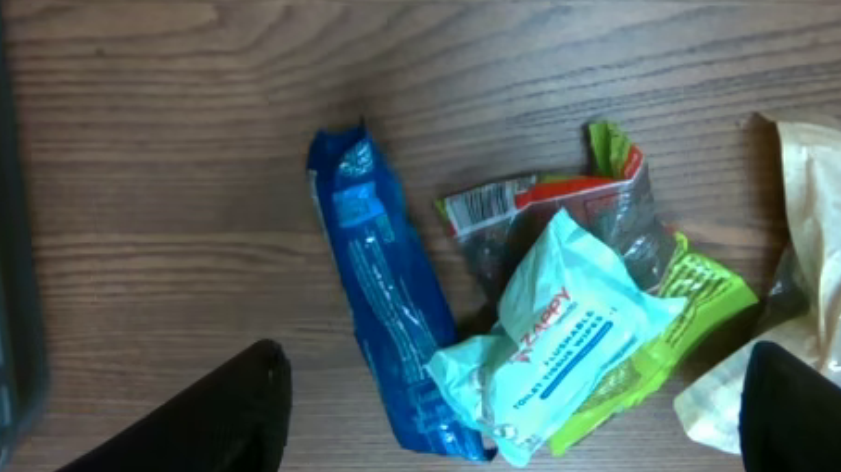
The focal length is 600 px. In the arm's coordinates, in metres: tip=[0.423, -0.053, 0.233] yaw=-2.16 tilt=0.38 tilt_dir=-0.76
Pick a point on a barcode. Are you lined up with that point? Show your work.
Barcode: pixel (478, 208)
Going straight down, the gripper lands at: (476, 191)
Error right in the image ≈ 0.001 m
Error up in the image ≈ -0.009 m
Image right, in the arm's axes = (cos(yaw), sin(yaw)) = (cos(-2.16), sin(-2.16)) = (-0.556, -0.831)
Image up, in the arm's axes = (-sin(yaw), cos(yaw)) = (0.831, -0.556)
Move = error right × image right + error up × image up = 0.001 × (-0.556, -0.831) + (-0.009) × (0.831, -0.556) = (-0.008, 0.004) m
Target = tip + move = (0.423, -0.053) + (-0.008, 0.004) = (0.415, -0.049) m
Length of the move = √((-0.008)² + 0.004²) = 0.009 m
Lined up (within 0.02 m)? 0.009 < 0.02, so yes
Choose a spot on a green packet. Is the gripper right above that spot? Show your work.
Green packet: pixel (697, 280)
Going straight down, the gripper lands at: (476, 191)
Error right in the image ≈ 0.121 m
Error up in the image ≈ -0.050 m
Image right, in the arm's axes = (cos(yaw), sin(yaw)) = (cos(-2.16), sin(-2.16)) = (-0.556, -0.831)
Image up, in the arm's axes = (-sin(yaw), cos(yaw)) = (0.831, -0.556)
Move = error right × image right + error up × image up = 0.121 × (-0.556, -0.831) + (-0.050) × (0.831, -0.556) = (-0.109, -0.073) m
Target = tip + move = (0.423, -0.053) + (-0.109, -0.073) = (0.314, -0.126) m
Length of the move = √((-0.109)² + (-0.073)²) = 0.131 m
Lined up (within 0.02 m)? 0.131 ≥ 0.02, so no
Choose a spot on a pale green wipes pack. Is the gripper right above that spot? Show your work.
Pale green wipes pack: pixel (519, 374)
Going straight down, the gripper lands at: (476, 191)
Error right in the image ≈ 0.019 m
Error up in the image ≈ -0.079 m
Image right, in the arm's axes = (cos(yaw), sin(yaw)) = (cos(-2.16), sin(-2.16)) = (-0.556, -0.831)
Image up, in the arm's axes = (-sin(yaw), cos(yaw)) = (0.831, -0.556)
Move = error right × image right + error up × image up = 0.019 × (-0.556, -0.831) + (-0.079) × (0.831, -0.556) = (-0.076, 0.028) m
Target = tip + move = (0.423, -0.053) + (-0.076, 0.028) = (0.347, -0.025) m
Length of the move = √((-0.076)² + 0.028²) = 0.081 m
Lined up (within 0.02 m)? 0.081 ≥ 0.02, so no
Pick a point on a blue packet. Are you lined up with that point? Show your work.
Blue packet: pixel (404, 326)
Going straight down, the gripper lands at: (476, 191)
Error right in the image ≈ -0.037 m
Error up in the image ≈ -0.068 m
Image right, in the arm's axes = (cos(yaw), sin(yaw)) = (cos(-2.16), sin(-2.16)) = (-0.556, -0.831)
Image up, in the arm's axes = (-sin(yaw), cos(yaw)) = (0.831, -0.556)
Move = error right × image right + error up × image up = -0.037 × (-0.556, -0.831) + (-0.068) × (0.831, -0.556) = (-0.036, 0.069) m
Target = tip + move = (0.423, -0.053) + (-0.036, 0.069) = (0.387, 0.016) m
Length of the move = √((-0.036)² + 0.069²) = 0.078 m
Lined up (within 0.02 m)? 0.078 ≥ 0.02, so no
